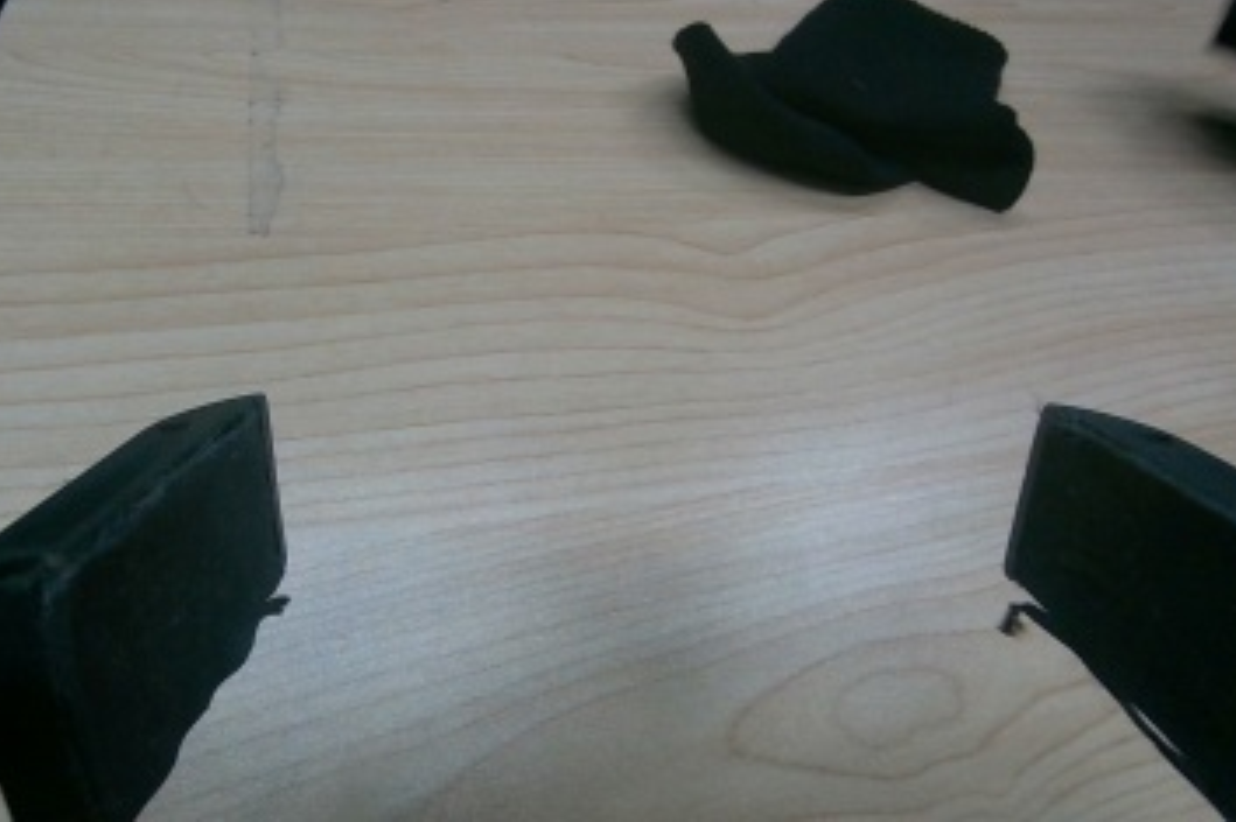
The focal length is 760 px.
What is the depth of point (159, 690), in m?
0.067
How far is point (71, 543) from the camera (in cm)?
5.8
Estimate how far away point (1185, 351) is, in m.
0.204
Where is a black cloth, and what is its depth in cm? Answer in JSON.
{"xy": [866, 110], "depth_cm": 22.9}
